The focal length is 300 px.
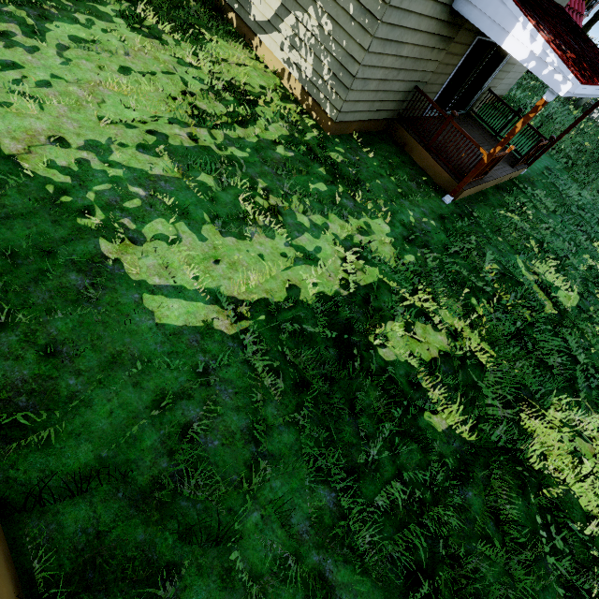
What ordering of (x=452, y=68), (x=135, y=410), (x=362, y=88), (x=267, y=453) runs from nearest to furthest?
(x=135, y=410) < (x=267, y=453) < (x=362, y=88) < (x=452, y=68)

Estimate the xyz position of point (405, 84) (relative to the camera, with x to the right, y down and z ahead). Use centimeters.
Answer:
(275, -556, 776)

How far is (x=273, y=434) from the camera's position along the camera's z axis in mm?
3678

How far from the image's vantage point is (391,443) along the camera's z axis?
416 cm

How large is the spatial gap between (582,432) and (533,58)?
283 inches

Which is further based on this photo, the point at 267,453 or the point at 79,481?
the point at 267,453

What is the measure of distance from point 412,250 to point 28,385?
6.56 m

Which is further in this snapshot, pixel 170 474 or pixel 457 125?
pixel 457 125

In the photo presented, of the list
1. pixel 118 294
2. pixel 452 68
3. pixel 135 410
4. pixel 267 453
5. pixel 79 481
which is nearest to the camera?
pixel 79 481

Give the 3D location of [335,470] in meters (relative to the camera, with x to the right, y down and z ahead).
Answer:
(0.44, 2.08, 3.65)

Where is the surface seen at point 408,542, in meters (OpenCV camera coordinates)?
(1.31, 2.93, 3.61)

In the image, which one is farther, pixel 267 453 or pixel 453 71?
pixel 453 71

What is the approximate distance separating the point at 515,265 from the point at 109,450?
29.9ft

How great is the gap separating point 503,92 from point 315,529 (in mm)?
19135

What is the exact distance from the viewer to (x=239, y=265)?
4.73 m

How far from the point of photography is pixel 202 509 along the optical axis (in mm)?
3082

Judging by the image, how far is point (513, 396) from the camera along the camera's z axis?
5258mm

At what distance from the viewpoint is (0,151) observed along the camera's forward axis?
426 cm

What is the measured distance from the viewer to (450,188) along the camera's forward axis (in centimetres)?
823

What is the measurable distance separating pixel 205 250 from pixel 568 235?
11341mm

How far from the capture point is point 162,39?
7.15 metres

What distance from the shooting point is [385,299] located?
18.0 ft

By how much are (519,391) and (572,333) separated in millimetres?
3253
